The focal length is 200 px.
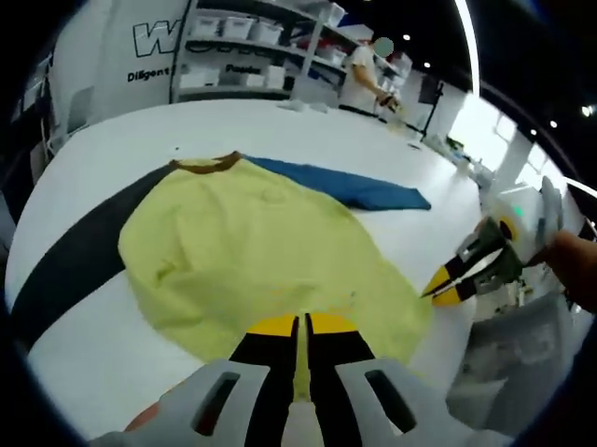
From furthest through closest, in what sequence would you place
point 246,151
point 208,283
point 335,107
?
point 335,107 → point 246,151 → point 208,283

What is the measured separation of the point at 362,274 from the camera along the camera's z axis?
21.8cm

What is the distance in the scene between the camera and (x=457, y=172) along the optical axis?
107.1cm

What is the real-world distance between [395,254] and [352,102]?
154.2cm

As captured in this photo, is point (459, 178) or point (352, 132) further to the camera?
point (459, 178)

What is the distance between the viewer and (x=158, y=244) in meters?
0.166

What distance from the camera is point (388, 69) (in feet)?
9.543

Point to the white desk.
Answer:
(121, 140)

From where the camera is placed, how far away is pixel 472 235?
17.3cm

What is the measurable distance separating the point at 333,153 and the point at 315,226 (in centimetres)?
31.1

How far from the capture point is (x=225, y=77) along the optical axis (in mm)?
1910

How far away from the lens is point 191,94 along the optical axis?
5.504ft

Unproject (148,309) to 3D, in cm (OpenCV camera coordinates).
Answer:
(-13.2, 7.5, 11.9)

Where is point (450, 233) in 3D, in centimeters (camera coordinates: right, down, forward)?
(33.7, 2.5, 36.2)

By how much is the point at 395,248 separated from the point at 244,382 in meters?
0.276

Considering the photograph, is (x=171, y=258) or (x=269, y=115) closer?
(x=171, y=258)

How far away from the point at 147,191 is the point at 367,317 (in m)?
0.324

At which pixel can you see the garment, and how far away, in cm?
(252, 251), 20.2 cm

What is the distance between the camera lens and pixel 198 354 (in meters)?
0.112
